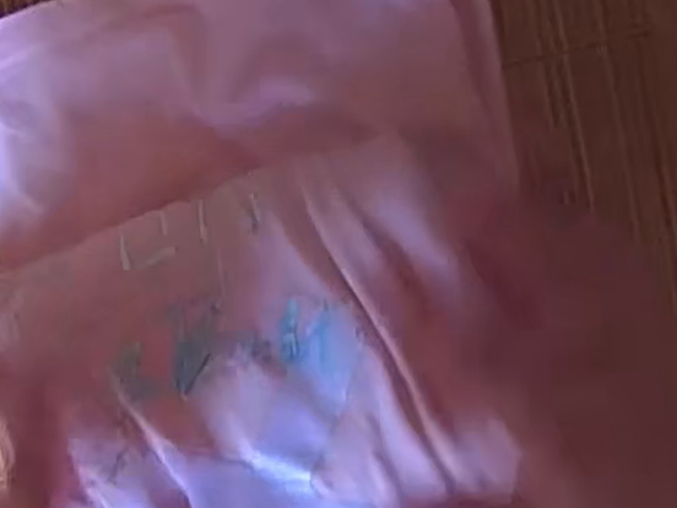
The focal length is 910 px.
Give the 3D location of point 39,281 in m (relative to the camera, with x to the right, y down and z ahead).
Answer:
(-0.120, 0.011, 0.354)

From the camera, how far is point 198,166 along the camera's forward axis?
37.9 cm

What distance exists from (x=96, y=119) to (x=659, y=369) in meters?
0.238

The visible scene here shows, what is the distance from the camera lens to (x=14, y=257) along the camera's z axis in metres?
0.381

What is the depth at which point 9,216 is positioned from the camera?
0.379 meters

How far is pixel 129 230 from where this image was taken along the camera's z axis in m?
0.355

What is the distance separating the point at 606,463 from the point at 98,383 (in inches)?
7.36

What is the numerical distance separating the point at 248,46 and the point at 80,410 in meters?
0.162

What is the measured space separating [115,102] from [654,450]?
0.797ft

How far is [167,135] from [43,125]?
5.3cm

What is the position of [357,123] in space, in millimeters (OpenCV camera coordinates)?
(6, -53, 373)

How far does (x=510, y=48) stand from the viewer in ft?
1.301

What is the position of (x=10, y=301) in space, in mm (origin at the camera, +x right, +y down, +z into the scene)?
(-133, 19, 355)

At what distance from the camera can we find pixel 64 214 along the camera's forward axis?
38.2 cm

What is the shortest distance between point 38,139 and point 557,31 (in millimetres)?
225

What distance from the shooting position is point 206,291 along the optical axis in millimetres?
349

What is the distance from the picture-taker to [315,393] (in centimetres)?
34.6

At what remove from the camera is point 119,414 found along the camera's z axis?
1.143 ft
